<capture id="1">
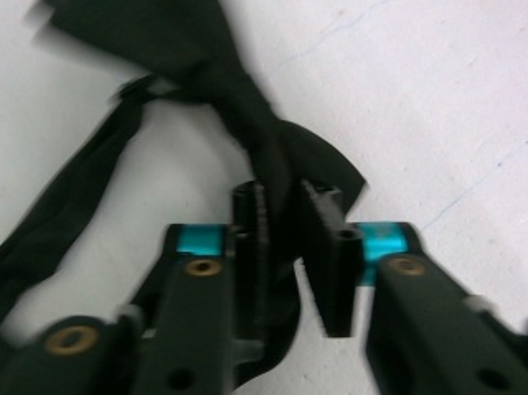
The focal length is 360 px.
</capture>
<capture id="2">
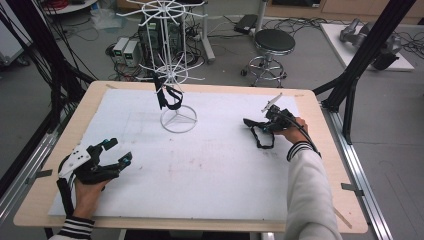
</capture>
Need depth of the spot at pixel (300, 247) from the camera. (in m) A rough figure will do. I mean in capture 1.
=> 0.09 m
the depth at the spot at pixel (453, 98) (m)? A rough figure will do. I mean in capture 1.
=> 0.13 m
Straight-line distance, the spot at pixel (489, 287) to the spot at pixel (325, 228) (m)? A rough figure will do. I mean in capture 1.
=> 0.09 m
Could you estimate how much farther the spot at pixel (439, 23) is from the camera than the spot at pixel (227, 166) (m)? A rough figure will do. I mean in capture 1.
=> 0.02 m
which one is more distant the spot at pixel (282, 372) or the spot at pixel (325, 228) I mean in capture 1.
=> the spot at pixel (282, 372)
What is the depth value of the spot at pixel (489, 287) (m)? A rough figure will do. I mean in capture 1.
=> 0.13 m
